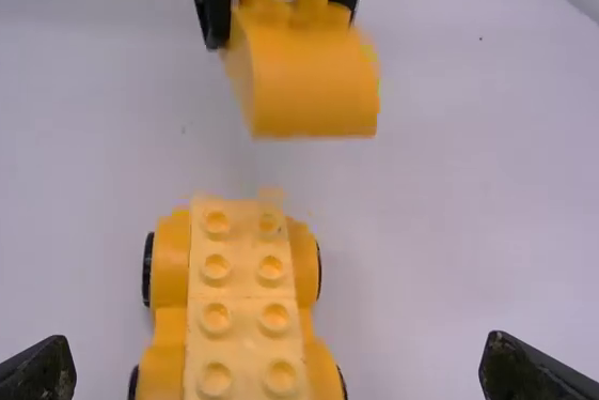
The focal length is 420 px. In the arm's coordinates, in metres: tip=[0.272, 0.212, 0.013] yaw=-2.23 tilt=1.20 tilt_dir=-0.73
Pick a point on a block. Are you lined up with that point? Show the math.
Block: at (312, 75)
Spot straight below the gripper: (268, 380)
Error right in the picture: about 0.000 m
Error up in the picture: about 0.048 m
Picture right, in the arm's axes = (cos(yaw), sin(yaw)) = (cos(-2.23), sin(-2.23)) = (-0.612, -0.790)
Picture up, in the arm's axes = (-sin(yaw), cos(yaw)) = (0.790, -0.612)
Move = error right * picture right + error up * picture up = 0.000 * (-0.612, -0.790) + 0.048 * (0.790, -0.612) = (0.038, -0.029) m
Goal = tip + move = (0.272, 0.212) + (0.038, -0.029) = (0.310, 0.183) m
Distance to move = sqrt(0.038^2 + (-0.029)^2) = 0.048 m
Lined up (within 0.02 m)? 0.048 >= 0.02, so no
